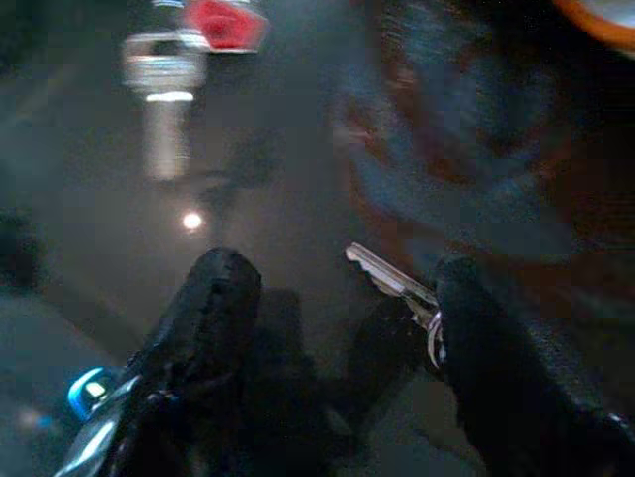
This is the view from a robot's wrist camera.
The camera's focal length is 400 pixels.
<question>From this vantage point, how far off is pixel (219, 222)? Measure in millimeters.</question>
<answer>131 mm.</answer>
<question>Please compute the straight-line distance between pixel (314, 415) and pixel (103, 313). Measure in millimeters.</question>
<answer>71 mm.</answer>
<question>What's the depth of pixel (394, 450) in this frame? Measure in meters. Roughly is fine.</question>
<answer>0.12 m.</answer>
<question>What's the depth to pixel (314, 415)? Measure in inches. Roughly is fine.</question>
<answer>5 in.</answer>
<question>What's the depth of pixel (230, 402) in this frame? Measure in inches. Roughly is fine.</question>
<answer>3 in.</answer>
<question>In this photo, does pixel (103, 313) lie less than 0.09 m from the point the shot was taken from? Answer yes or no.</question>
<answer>No.</answer>
